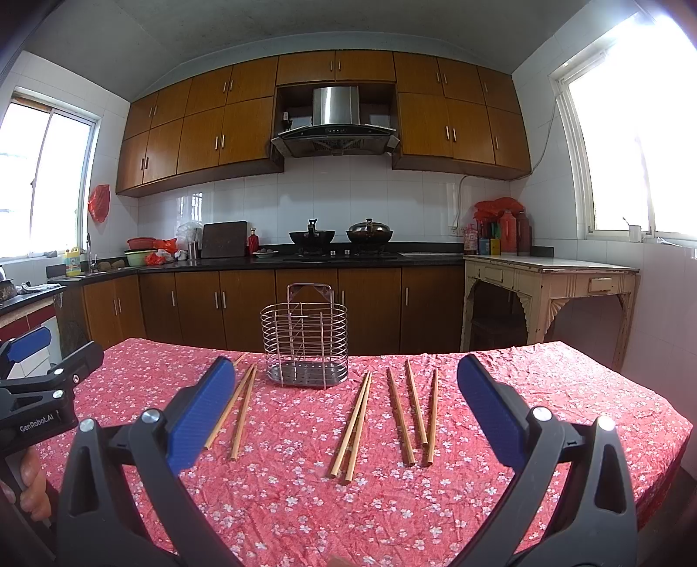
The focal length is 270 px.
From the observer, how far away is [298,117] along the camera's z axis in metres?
1.93

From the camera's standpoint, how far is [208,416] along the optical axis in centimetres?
8.1

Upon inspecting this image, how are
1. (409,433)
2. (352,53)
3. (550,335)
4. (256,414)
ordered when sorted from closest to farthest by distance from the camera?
1. (409,433)
2. (256,414)
3. (550,335)
4. (352,53)

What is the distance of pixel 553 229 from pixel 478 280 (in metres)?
0.88

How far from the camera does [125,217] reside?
6.130ft

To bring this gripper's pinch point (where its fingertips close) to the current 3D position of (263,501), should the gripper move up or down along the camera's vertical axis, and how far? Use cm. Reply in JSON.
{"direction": "down", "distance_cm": 17.8}

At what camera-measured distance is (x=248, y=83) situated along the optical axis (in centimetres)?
154.1

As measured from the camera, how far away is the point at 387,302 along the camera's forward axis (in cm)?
158.0

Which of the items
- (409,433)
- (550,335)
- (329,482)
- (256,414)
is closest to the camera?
(329,482)

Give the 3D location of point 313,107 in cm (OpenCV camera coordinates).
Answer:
(-24.9, -131.3, 166.5)

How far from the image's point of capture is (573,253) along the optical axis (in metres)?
1.29

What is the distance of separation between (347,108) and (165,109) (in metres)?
1.62

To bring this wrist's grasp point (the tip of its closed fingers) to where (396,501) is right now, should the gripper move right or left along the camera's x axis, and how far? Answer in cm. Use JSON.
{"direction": "right", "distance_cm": 4.7}

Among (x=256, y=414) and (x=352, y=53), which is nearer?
(x=256, y=414)

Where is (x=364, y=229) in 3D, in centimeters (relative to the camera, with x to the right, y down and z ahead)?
(11.3, -35.4, 171.3)

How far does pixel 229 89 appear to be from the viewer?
1.54m

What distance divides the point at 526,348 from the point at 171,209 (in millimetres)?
2730

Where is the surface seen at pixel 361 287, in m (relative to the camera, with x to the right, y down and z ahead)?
(0.081, 0.017, 1.567)

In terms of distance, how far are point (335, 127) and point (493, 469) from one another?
71.74 inches

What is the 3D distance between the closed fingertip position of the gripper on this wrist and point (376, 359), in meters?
0.44

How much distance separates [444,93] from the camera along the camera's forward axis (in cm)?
155.6

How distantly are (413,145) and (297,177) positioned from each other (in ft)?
3.11

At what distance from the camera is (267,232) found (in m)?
2.08

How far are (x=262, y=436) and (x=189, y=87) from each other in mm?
2570

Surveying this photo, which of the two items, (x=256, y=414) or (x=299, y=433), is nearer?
(x=299, y=433)

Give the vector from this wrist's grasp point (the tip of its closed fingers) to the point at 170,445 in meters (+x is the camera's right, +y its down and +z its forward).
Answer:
(-0.055, 0.012, -0.072)

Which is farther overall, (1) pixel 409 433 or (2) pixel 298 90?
(2) pixel 298 90
